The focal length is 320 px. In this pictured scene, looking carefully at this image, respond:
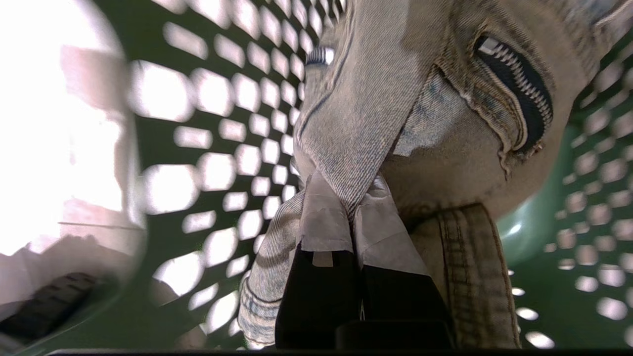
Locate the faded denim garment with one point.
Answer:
(395, 98)

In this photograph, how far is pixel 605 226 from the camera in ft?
0.913

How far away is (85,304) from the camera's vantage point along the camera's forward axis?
0.470 metres
